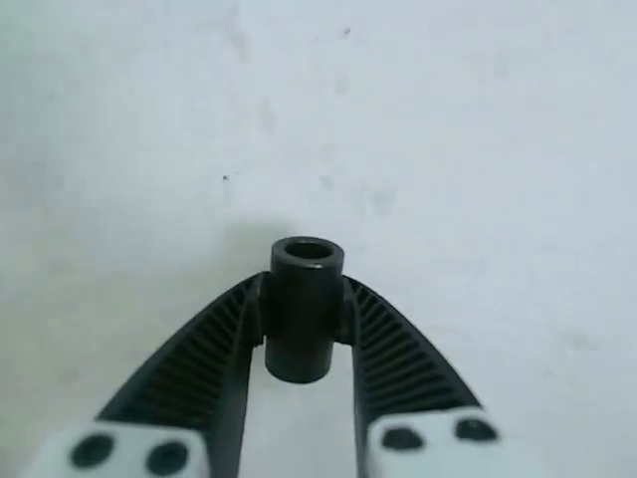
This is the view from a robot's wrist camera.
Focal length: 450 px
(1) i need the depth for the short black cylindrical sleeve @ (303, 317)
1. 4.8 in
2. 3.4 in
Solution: 1
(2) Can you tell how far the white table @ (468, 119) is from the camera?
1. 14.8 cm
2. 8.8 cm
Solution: 1
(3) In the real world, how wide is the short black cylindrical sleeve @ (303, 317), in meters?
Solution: 0.022 m
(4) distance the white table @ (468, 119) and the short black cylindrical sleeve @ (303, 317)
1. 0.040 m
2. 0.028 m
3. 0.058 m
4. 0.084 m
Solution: 4
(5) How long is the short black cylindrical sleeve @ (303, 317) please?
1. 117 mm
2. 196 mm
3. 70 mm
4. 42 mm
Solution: 4
